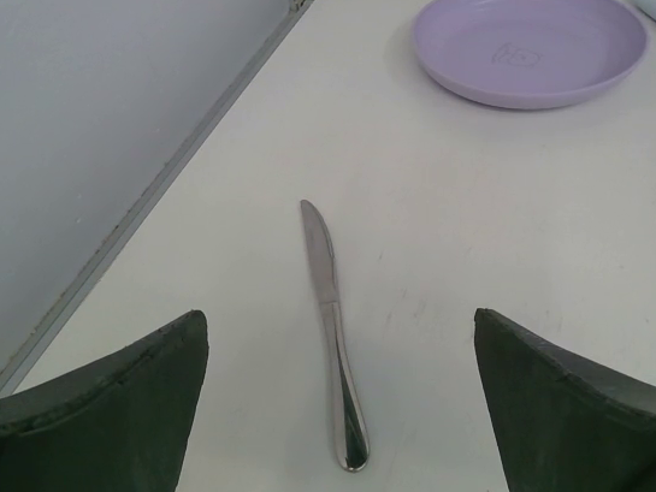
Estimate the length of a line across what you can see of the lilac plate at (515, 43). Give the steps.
Actual size ≈ 19.1 cm
Edge pixels: (415, 45), (646, 45)
Size in the image = 646 - 415 = 231 px
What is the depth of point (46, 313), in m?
0.360
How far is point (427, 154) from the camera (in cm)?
36.1
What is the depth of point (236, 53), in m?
0.521
